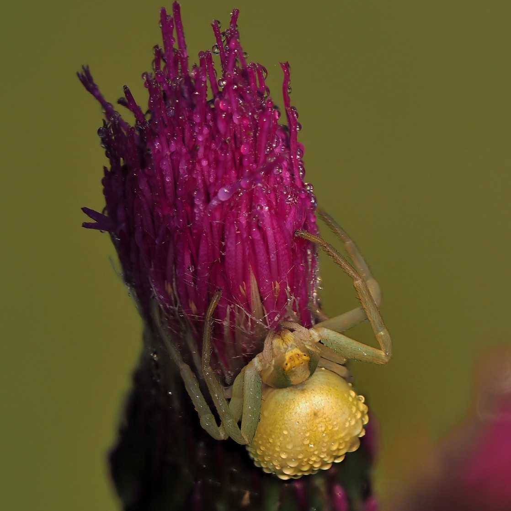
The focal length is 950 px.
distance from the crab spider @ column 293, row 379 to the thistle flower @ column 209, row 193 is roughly 0.011 metres
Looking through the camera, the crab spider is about 0.051 metres away.
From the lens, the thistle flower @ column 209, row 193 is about 0.048 metres away.
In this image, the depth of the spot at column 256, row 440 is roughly 0.051 metres.
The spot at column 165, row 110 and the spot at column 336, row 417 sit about 0.018 metres from each other.
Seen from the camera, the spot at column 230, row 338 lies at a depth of 0.051 metres.
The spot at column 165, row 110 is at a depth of 0.049 metres.
